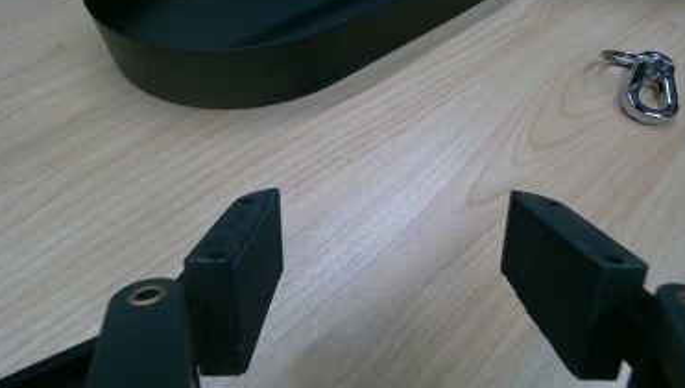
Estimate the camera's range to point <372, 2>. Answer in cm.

24.6cm

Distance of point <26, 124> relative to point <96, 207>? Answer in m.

0.068m

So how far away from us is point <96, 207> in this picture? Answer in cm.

15.5cm

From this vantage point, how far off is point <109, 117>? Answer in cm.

18.7cm

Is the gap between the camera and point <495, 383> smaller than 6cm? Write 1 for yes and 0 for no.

0

